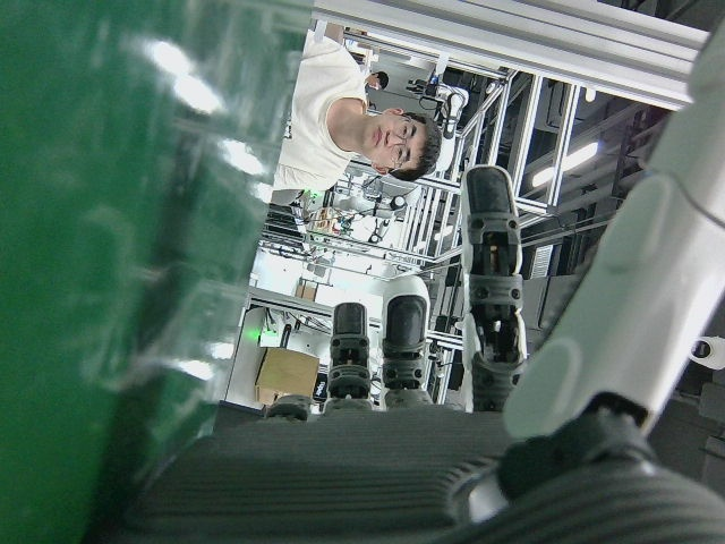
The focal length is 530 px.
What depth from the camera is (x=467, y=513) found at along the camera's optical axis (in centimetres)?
7.4

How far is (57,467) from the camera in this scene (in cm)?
8.2

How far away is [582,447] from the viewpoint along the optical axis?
0.06 metres

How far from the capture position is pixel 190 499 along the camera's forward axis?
85mm

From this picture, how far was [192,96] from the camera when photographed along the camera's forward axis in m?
0.11

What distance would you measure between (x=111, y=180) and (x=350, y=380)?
14.3 cm

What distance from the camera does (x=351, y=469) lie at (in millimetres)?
85

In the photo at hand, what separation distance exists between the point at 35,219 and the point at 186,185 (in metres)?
0.05

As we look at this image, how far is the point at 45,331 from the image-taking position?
70 millimetres

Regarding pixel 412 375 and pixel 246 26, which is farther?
pixel 412 375

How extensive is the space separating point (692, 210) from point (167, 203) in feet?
0.29

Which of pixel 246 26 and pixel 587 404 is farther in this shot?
pixel 246 26

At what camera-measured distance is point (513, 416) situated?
7.5 centimetres

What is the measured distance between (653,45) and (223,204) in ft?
1.42

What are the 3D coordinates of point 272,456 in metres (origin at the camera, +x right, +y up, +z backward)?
(-0.016, -0.031, -0.090)

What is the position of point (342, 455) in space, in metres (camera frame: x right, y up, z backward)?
(-0.004, -0.030, -0.088)

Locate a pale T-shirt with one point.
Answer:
[313,111]

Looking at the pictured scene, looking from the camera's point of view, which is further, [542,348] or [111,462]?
[111,462]
